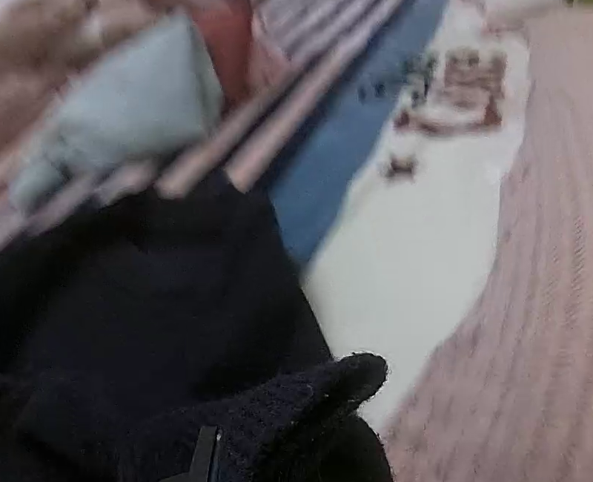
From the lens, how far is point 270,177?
386 millimetres

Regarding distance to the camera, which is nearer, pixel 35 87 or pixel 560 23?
pixel 560 23

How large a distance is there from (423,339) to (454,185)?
14.1cm

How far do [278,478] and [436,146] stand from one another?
332mm

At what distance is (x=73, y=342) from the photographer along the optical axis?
26.1 centimetres

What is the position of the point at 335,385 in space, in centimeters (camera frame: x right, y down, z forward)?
(0.9, 3.3, 10.1)

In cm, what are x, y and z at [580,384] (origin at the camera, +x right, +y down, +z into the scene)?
(9.8, 4.3, 12.7)

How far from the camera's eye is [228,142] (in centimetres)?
45.9

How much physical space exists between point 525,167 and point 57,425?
0.968 feet

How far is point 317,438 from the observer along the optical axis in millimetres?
94

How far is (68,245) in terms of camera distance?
32.3 centimetres

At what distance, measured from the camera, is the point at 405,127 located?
0.401 metres

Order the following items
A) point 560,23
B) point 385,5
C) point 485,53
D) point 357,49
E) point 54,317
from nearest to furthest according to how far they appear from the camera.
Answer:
1. point 54,317
2. point 560,23
3. point 485,53
4. point 357,49
5. point 385,5

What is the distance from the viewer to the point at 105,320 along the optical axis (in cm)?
26.7

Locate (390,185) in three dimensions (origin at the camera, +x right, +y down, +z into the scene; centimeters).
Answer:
(7.0, -4.3, 33.8)

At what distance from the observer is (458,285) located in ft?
0.820

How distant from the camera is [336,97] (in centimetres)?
48.6

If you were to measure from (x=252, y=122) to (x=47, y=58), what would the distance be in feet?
2.435

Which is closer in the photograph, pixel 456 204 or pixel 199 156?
pixel 456 204

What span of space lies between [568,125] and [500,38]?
39.6 cm

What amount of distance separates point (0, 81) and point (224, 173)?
2.372 feet

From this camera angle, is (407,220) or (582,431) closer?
(582,431)

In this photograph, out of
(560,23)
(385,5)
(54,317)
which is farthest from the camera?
(385,5)
